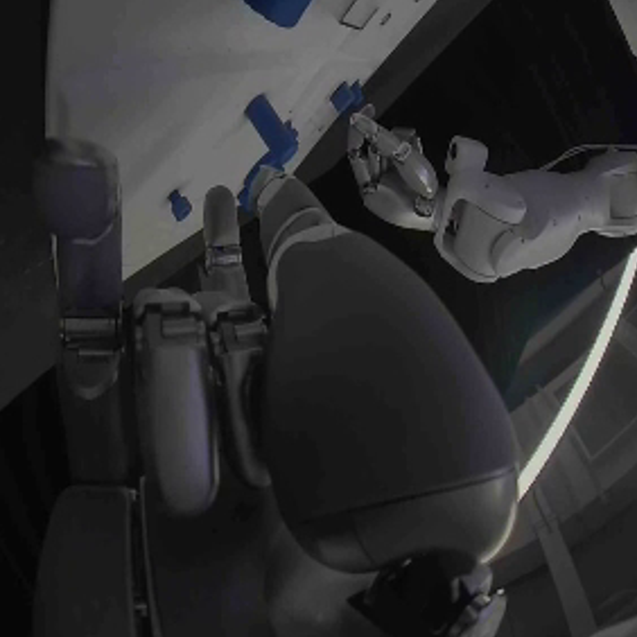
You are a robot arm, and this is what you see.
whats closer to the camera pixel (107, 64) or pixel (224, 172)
pixel (107, 64)

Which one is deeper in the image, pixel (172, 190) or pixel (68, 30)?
pixel (172, 190)

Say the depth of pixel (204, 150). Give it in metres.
0.17 m

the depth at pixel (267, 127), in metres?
0.17 m

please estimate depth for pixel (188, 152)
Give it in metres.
0.16 m

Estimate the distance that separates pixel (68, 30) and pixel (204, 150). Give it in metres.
0.11 m

